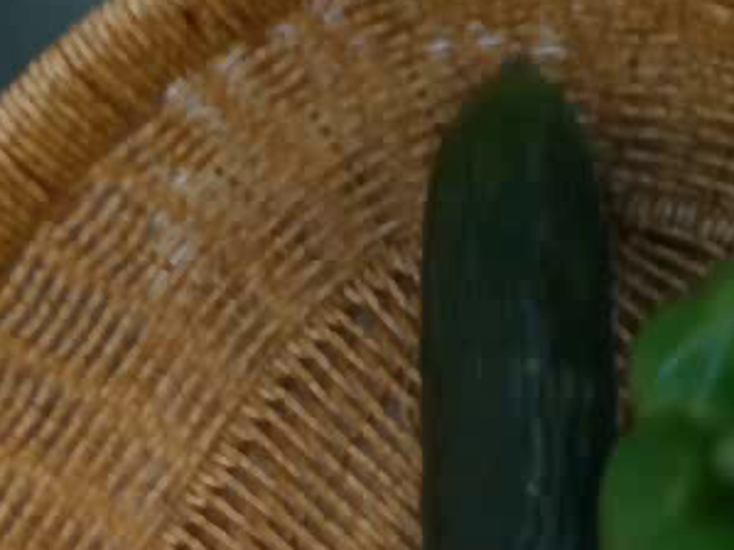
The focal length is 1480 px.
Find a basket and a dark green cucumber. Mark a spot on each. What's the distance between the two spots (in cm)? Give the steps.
Basket: pixel (94, 467), depth ≈ 33.5 cm
Dark green cucumber: pixel (516, 278), depth ≈ 28.1 cm
Gap across the image ≈ 10.4 cm
Depth gap = 33.5 − 28.1 = 5.4 cm
Total distance = √(gap across the image² + depth gap²) = √(10.4² + 5.4²) = 11.7 cm
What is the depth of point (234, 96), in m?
0.305
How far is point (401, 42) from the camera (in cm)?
30.1
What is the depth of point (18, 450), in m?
0.328
